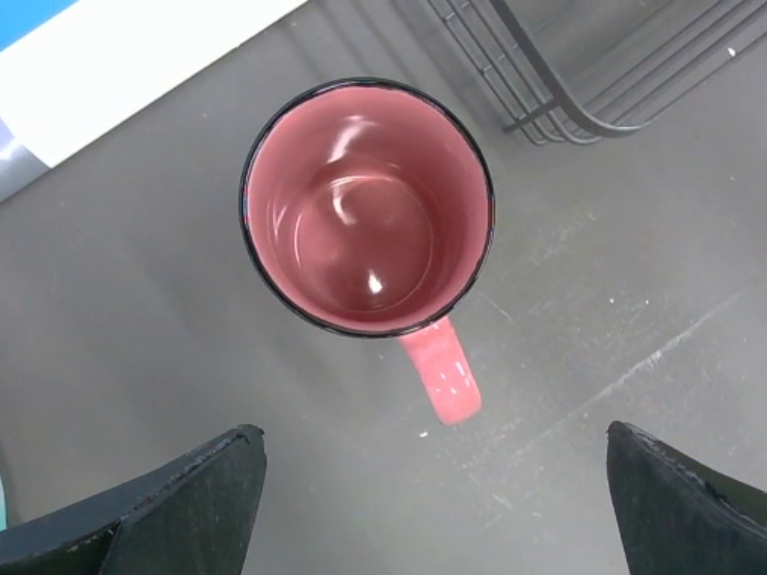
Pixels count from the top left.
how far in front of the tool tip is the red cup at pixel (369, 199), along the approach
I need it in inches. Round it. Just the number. 7
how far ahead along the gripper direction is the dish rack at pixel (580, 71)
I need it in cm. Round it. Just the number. 25
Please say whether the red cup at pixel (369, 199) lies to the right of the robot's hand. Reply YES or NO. NO
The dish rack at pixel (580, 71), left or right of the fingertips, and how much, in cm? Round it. 8 right
